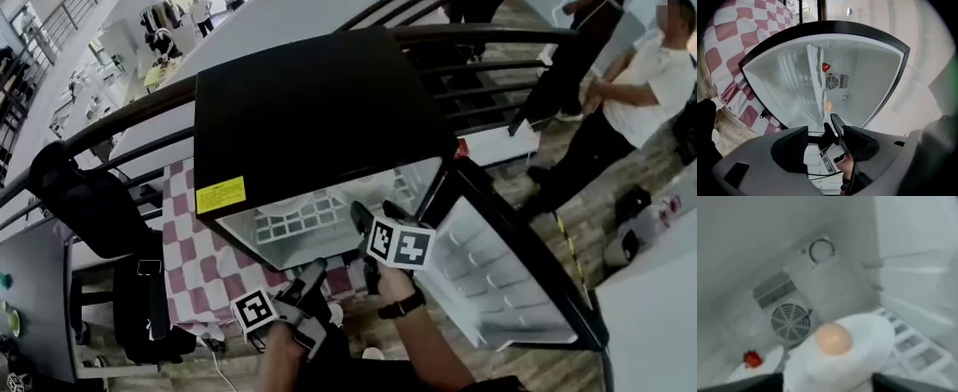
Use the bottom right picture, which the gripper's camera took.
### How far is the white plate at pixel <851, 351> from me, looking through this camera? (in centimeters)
17.1

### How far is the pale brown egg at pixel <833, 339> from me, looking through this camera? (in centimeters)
15.8

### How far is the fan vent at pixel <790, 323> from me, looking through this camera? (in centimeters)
27.8

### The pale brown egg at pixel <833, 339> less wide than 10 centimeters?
yes

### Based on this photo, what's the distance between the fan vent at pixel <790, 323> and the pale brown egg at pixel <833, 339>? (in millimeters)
144

